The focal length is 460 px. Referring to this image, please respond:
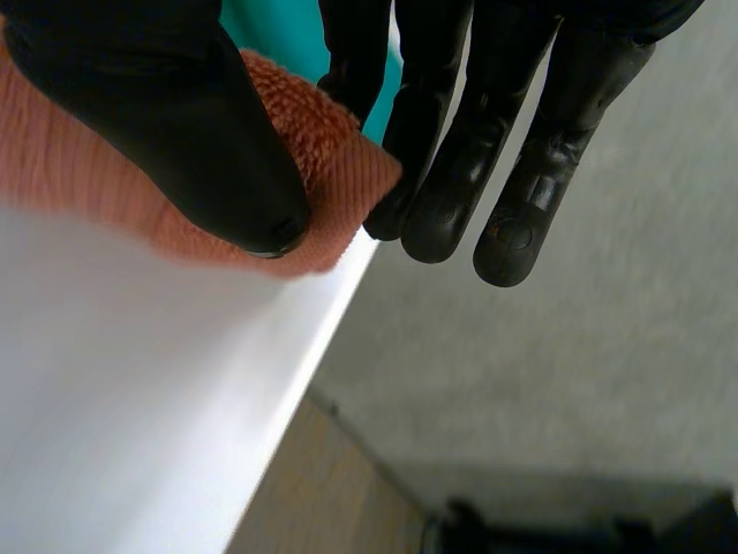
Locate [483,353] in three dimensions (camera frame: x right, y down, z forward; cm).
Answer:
(26.9, 18.2, 103.0)

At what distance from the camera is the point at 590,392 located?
38.83 inches

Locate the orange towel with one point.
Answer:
[336, 173]

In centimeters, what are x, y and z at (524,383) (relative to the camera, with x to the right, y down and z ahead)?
(36.9, 25.6, 105.0)

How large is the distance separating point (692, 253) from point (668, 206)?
0.10m

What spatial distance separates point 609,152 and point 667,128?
74 millimetres

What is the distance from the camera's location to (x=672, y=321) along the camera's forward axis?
793mm

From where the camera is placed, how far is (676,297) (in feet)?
2.49

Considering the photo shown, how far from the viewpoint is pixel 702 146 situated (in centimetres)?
60.4

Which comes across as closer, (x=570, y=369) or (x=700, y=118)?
(x=700, y=118)

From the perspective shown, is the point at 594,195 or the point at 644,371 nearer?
the point at 594,195

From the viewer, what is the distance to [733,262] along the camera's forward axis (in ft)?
2.25

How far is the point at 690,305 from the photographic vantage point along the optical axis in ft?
2.49

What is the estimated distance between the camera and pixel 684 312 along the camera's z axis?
77.3 centimetres

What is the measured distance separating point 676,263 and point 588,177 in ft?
0.69

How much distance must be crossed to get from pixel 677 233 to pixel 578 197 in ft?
0.51

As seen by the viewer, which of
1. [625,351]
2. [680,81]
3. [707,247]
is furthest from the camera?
[625,351]

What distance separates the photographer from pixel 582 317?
33.88 inches

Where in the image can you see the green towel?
[278,35]
